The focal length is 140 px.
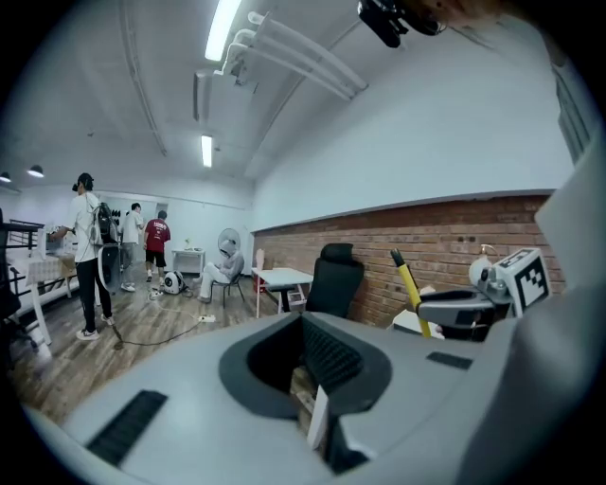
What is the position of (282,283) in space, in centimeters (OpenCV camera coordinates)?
(-16.5, 36.7, 122.5)

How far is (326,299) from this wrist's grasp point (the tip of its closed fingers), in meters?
1.135

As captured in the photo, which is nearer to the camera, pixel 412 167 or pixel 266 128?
pixel 412 167

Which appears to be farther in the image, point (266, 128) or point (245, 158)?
point (245, 158)

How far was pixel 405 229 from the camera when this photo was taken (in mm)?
871

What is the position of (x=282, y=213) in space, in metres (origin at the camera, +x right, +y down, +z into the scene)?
(-0.303, -0.461, 2.268)

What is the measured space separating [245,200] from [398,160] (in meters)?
4.054

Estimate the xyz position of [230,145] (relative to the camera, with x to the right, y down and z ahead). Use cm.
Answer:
(-153.4, -210.0, 256.8)

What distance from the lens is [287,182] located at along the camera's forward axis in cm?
224.3

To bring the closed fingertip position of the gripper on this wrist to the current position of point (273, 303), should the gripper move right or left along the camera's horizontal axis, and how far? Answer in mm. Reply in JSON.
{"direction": "left", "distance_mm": 497}

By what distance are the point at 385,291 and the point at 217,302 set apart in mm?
2436

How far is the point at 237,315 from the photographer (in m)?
1.810

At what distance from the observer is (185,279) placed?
9.087 ft

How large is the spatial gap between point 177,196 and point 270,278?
378.1 cm

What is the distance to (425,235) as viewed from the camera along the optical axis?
2.470ft

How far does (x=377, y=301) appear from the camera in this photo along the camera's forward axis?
0.987m

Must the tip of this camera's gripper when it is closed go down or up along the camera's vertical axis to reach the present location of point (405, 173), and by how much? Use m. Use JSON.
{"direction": "up", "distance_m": 0.497}

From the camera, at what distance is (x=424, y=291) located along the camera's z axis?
0.602 metres

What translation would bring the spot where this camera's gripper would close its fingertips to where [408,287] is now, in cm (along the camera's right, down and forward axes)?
(14.4, 1.1, 6.1)

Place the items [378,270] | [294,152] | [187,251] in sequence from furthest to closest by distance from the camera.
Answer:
[187,251]
[294,152]
[378,270]

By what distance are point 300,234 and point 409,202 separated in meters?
1.439

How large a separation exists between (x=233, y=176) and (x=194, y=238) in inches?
82.16

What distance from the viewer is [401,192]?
78.8cm

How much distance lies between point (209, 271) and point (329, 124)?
2690 mm

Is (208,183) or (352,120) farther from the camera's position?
(208,183)

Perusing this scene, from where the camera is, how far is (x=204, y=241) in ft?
11.197

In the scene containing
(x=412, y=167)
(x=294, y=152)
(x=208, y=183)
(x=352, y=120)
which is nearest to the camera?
(x=412, y=167)
